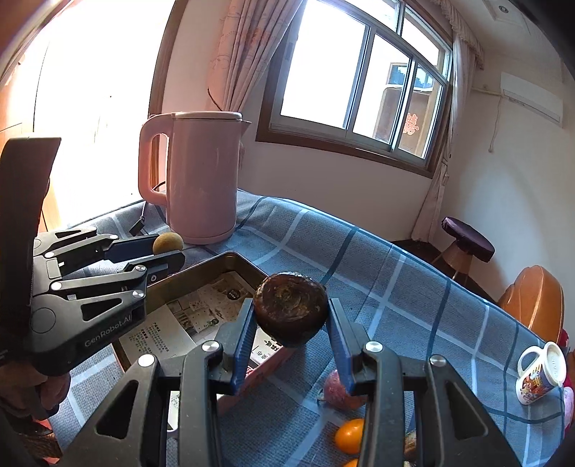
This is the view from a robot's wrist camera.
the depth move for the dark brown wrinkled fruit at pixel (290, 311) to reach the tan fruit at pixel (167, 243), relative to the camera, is farther
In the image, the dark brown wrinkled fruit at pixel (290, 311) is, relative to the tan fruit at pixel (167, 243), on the right.
